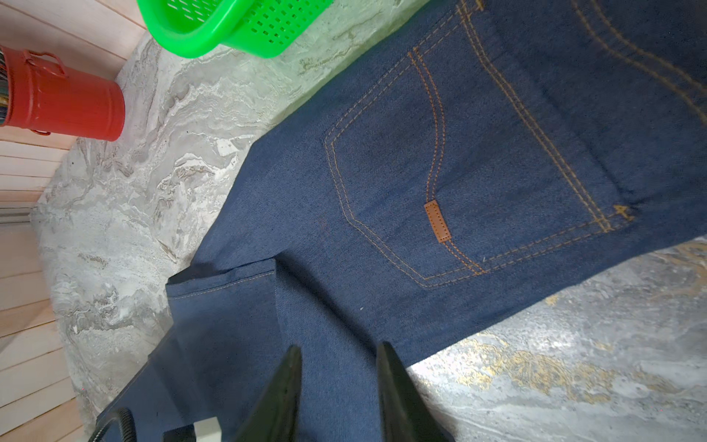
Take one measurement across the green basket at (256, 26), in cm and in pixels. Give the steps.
Actual size ≈ 12.8 cm
Edge pixels: (148, 28), (305, 28)
Apparent size = 305 − 148 = 157 px
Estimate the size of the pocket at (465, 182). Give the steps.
Actual size ≈ 14.9 cm
Edge pixels: (385, 74), (523, 260)
Apparent size = √((523 − 385)² + (260 − 74)²) = 232 px
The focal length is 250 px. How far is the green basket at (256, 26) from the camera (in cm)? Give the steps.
Distance from the camera = focal length × actual size / apparent size = 250 × 12.8 / 157 = 20.4 cm
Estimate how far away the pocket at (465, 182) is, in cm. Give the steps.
Distance from the camera = focal length × actual size / apparent size = 250 × 14.9 / 232 = 16.1 cm
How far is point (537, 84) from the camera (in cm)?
14.5
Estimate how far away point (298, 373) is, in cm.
8.2
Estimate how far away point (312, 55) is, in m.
0.245
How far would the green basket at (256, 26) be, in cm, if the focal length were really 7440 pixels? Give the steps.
Distance from the camera = focal length × actual size / apparent size = 7440 × 12.8 / 157 = 606.6 cm
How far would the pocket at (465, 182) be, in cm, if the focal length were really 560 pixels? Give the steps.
Distance from the camera = focal length × actual size / apparent size = 560 × 14.9 / 232 = 36.0 cm
